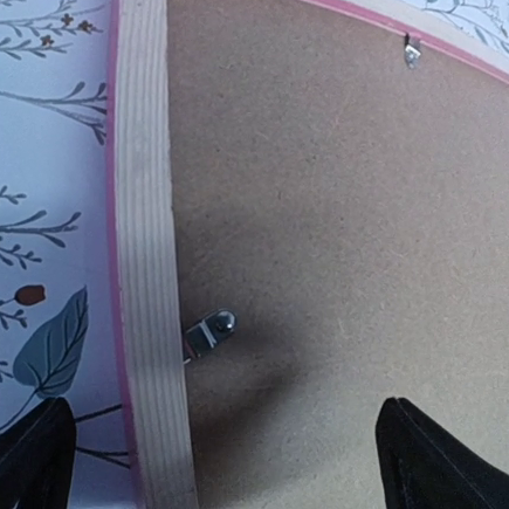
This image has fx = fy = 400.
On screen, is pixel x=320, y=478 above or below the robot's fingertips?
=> Below.
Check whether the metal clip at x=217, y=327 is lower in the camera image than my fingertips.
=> No.
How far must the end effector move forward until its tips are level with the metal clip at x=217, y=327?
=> Approximately 3.1 cm.
